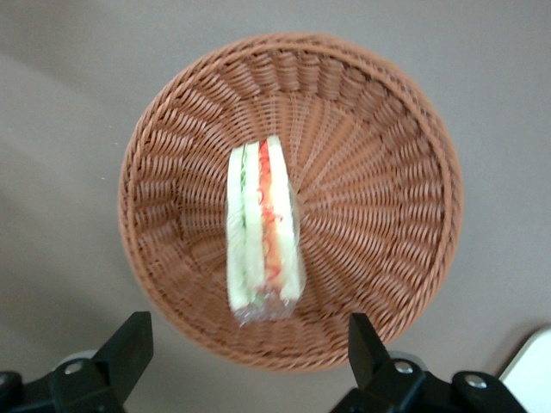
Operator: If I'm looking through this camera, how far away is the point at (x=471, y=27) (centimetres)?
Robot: 30.8
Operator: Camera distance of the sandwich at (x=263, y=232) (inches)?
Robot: 8.9
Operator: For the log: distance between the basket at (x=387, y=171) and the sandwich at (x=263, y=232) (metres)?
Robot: 0.153
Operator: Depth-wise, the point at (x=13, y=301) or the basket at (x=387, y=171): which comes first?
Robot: basket at (x=387, y=171)
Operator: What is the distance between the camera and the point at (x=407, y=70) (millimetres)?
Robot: 315
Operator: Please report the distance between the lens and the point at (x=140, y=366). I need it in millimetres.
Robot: 137
